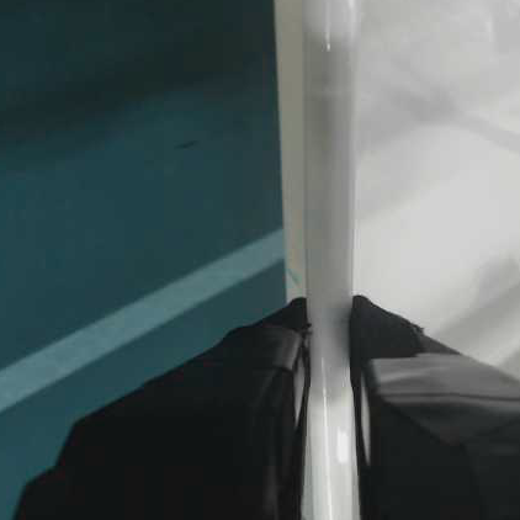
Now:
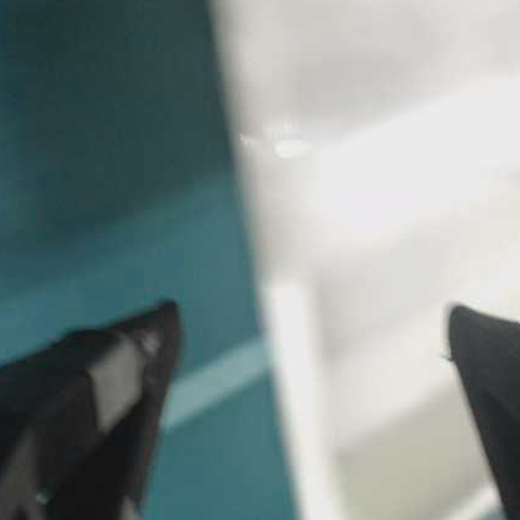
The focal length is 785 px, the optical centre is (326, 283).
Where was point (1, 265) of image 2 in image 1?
out of view
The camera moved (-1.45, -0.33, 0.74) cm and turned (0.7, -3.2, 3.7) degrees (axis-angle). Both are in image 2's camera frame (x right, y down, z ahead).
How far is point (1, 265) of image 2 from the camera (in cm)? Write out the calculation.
In image 1: out of view, so can't triangulate
Depth by eye ≈ 18.5 cm
